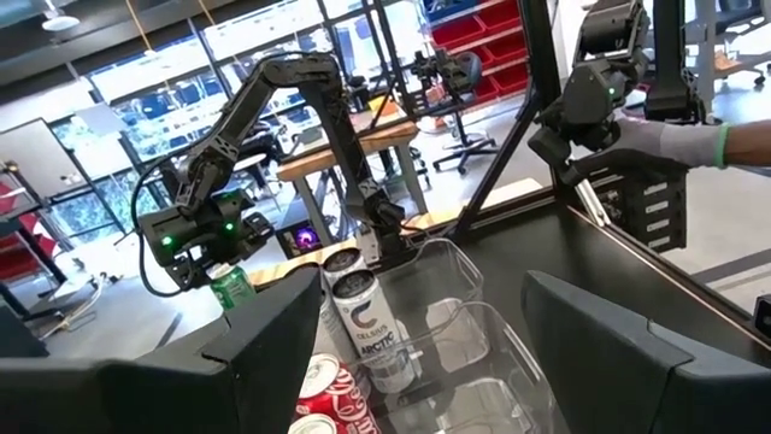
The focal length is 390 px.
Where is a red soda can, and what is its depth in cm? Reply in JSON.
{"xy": [330, 393], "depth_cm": 36.9}
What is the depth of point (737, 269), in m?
1.601
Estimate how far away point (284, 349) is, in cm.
7.8
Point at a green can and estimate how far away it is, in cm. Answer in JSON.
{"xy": [231, 287], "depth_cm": 72.0}
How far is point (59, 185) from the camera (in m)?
4.173
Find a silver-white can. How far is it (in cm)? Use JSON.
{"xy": [357, 291], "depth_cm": 44.7}
